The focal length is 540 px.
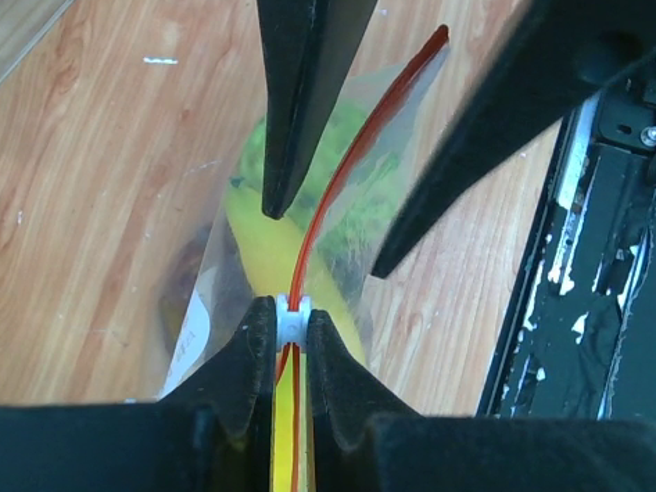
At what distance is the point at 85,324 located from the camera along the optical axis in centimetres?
37.4

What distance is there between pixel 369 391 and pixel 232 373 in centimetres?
2.4

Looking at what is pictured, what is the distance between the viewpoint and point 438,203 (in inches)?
4.67

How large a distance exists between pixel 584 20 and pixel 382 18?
0.352 metres

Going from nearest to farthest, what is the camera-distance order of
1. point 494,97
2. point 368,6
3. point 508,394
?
point 494,97 < point 368,6 < point 508,394

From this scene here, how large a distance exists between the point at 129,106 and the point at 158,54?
4.5 cm

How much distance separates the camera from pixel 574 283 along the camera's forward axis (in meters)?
0.378

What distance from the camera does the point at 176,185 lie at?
0.388 metres

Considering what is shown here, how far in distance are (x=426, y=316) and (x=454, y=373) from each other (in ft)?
0.138

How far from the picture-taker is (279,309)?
0.442 ft

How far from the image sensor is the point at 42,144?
392 millimetres

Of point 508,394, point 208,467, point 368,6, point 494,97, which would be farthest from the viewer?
point 508,394

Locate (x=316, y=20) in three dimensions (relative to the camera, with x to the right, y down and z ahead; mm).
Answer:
(-2, -42, 99)

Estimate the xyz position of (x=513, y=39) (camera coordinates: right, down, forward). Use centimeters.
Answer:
(3.0, -3.4, 9.1)

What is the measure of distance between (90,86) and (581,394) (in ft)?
1.351

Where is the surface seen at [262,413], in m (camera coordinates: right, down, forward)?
(-0.009, 0.024, 0.077)

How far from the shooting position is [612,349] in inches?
14.58

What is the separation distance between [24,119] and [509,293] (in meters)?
0.377

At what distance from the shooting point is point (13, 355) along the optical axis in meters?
0.371

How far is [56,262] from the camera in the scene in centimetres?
38.0

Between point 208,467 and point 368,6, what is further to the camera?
point 368,6

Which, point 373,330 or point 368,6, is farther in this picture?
point 373,330

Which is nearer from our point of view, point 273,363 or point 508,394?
point 273,363
